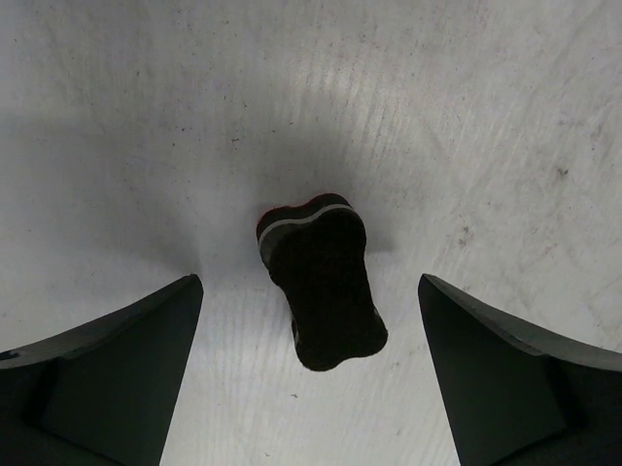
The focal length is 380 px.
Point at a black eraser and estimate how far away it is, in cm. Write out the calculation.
Pixel: (326, 302)
Edge pixels: (300, 205), (352, 357)
Apparent size = sqrt((352 - 300)^2 + (357 - 205)^2) = 161 px
Real size: about 6.8 cm
Depth = focal length * real size / apparent size = 380 * 6.8 / 161 = 16.0 cm
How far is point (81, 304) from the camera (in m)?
0.15
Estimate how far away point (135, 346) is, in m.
0.10
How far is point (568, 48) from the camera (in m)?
0.14
